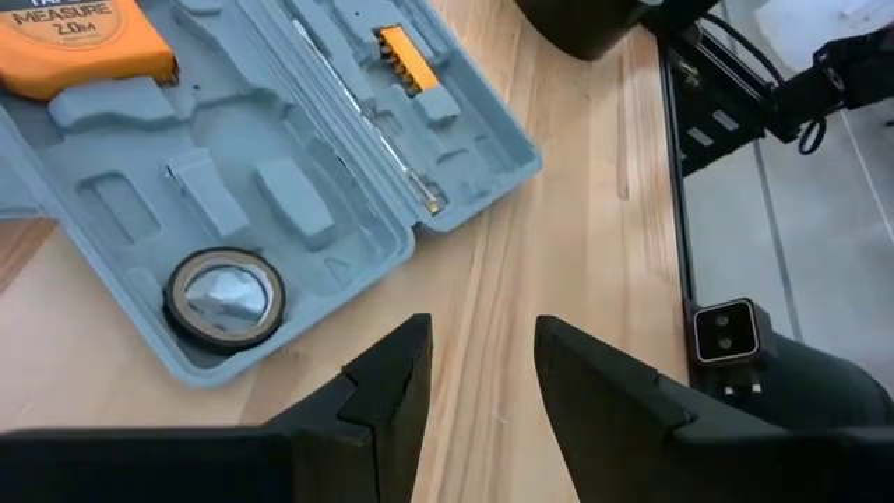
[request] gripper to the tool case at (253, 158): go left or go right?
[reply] left
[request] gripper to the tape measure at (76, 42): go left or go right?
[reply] left
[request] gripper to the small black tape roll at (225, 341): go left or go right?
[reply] left
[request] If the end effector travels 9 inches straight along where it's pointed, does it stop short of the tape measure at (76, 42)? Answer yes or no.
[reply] no
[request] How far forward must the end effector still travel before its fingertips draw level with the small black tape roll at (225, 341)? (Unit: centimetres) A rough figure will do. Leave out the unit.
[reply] 6
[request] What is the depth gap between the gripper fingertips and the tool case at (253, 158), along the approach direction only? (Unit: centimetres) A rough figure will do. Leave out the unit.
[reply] 13
